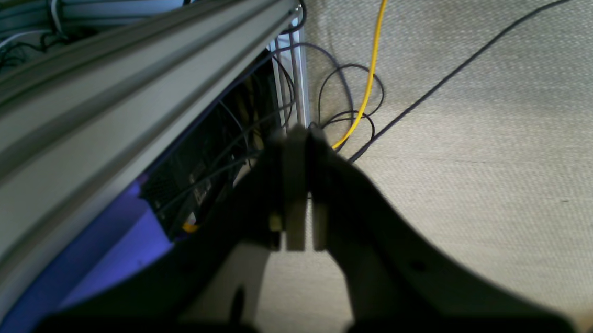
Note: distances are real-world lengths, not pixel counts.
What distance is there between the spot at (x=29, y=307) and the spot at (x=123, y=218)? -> 0.048 m
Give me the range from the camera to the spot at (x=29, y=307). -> 0.115 m
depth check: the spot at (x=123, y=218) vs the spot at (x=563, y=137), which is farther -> The spot at (x=563, y=137)
